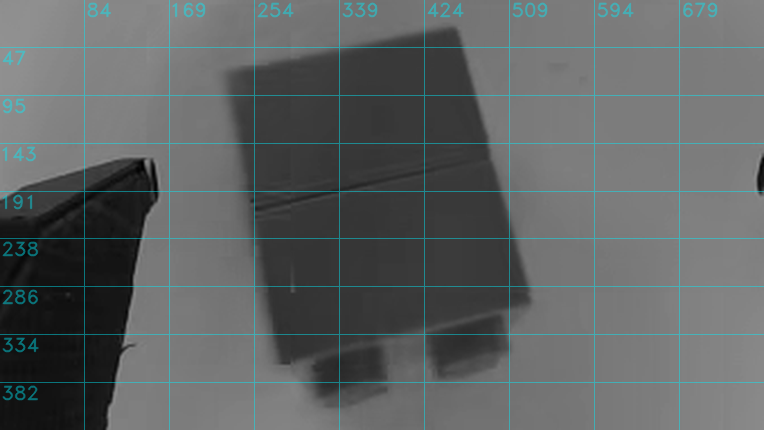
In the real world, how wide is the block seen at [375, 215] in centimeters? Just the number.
3.1

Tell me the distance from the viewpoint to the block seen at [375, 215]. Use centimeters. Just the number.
11.0

